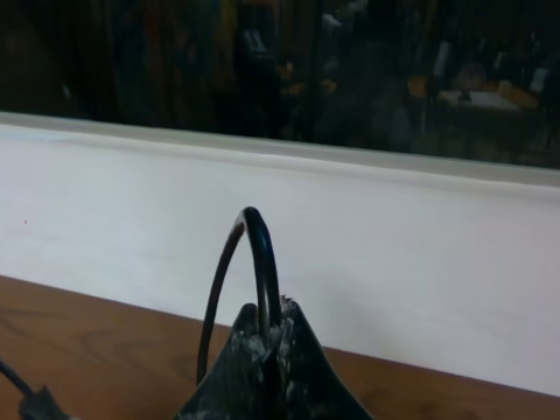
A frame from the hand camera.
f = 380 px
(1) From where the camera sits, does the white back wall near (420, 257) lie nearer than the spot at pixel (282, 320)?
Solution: no
